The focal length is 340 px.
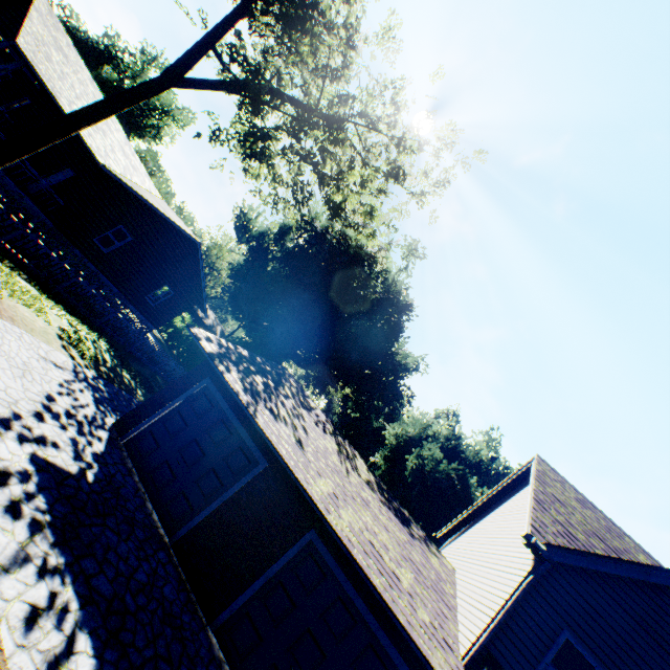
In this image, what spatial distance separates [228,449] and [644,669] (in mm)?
10429

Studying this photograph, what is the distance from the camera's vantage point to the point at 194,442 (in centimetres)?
980

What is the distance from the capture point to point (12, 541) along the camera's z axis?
4719 millimetres

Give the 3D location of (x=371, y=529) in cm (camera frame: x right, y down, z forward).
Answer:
(96, 514, 887)

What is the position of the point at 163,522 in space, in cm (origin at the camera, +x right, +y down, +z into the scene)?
(-449, 493, 878)

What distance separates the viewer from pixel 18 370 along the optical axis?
7637mm

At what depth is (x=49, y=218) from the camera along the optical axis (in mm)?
15727

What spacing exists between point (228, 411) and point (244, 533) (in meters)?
3.30

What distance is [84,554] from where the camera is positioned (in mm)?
5750

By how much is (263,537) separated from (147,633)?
300 centimetres

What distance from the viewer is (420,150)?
14953mm

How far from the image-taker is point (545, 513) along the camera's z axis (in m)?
9.43

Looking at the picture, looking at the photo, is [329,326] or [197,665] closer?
[197,665]

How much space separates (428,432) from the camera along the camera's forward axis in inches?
1823

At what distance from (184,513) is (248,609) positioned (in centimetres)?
280

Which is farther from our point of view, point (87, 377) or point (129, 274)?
point (129, 274)

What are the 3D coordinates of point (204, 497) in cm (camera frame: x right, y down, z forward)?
(-351, 439, 903)

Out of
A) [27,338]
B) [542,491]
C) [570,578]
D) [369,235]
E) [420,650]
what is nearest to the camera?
[420,650]

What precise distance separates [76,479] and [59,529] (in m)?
1.47

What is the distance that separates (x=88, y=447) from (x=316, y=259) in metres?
27.5

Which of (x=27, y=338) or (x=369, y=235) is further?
(x=369, y=235)

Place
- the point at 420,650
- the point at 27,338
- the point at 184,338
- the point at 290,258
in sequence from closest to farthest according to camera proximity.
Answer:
the point at 420,650, the point at 27,338, the point at 290,258, the point at 184,338

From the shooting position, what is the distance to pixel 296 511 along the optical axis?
28.5ft
